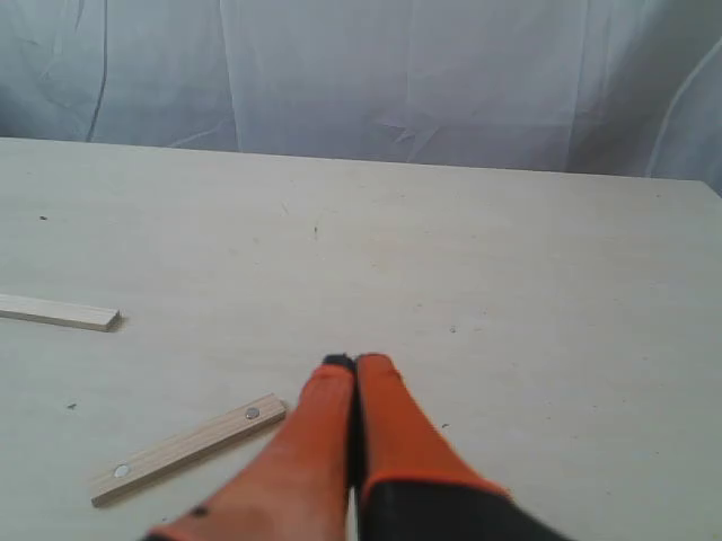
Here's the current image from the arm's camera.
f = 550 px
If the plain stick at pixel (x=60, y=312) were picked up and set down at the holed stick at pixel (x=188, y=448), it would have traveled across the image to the right.
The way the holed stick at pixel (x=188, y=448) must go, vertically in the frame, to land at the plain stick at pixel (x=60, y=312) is up.
